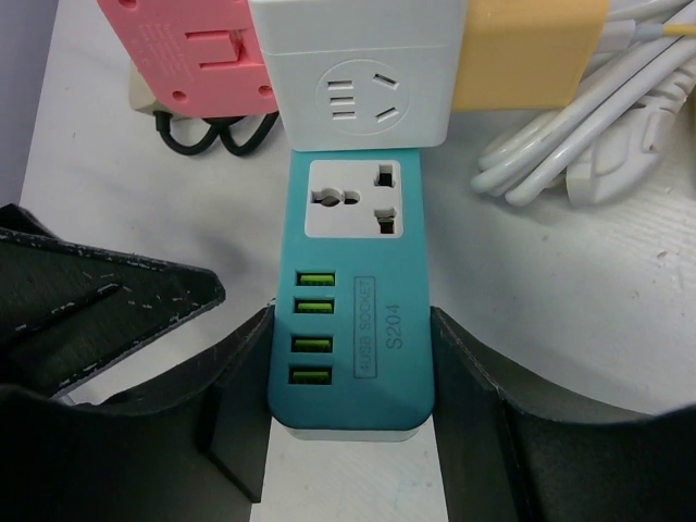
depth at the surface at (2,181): 0.466 meters
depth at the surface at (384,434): 0.124 meters
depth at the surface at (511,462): 0.066 meters
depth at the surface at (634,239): 0.174 meters
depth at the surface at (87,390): 0.391 meters
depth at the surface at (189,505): 0.072 meters
